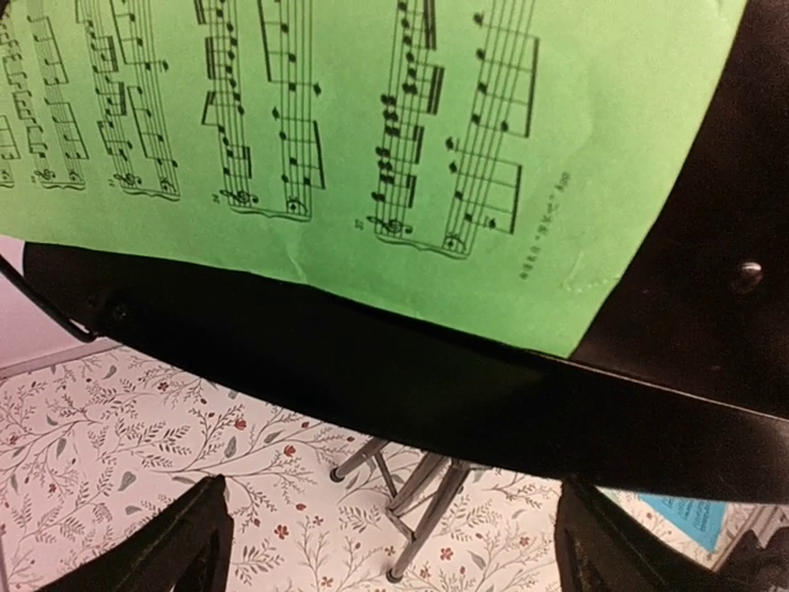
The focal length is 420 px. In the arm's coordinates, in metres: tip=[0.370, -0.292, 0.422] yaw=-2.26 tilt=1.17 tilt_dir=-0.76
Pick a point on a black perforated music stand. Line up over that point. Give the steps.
Black perforated music stand: at (407, 384)
Where the gripper would land: (329, 573)
Gap right in the picture ≈ 0.002 m
Gap up in the picture ≈ 0.030 m
Picture right, in the arm's axes = (cos(yaw), sin(yaw)) = (cos(-2.26), sin(-2.26)) = (-0.636, -0.772)
Picture up, in the arm's axes = (-sin(yaw), cos(yaw)) = (0.772, -0.636)
Move = gap right × picture right + gap up × picture up = 0.002 × (-0.636, -0.772) + 0.030 × (0.772, -0.636) = (0.022, -0.021) m
New position = tip + move = (0.370, -0.292) + (0.022, -0.021) = (0.392, -0.313) m
Distance to move = √(0.022² + (-0.021)²) = 0.030 m
Lined up to begin with (within 0.02 m)? 0.030 ≥ 0.02, so no
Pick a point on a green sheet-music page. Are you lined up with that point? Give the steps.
Green sheet-music page: at (371, 111)
Where the gripper would land: (329, 573)
Gap right in the picture ≈ -0.016 m (measured parallel to the ground, though from here the point appears right of the landing spot)
Gap up in the picture ≈ 0.054 m
Picture right, in the arm's axes = (cos(yaw), sin(yaw)) = (cos(-2.26), sin(-2.26)) = (-0.636, -0.772)
Picture up, in the arm's axes = (-sin(yaw), cos(yaw)) = (0.772, -0.636)
Move = gap right × picture right + gap up × picture up = -0.016 × (-0.636, -0.772) + 0.054 × (0.772, -0.636) = (0.052, -0.022) m
New position = tip + move = (0.370, -0.292) + (0.052, -0.022) = (0.422, -0.314) m
Distance to move = √(0.052² + (-0.022)²) = 0.056 m
Lined up (within 0.02 m)? 0.056 ≥ 0.02, so no
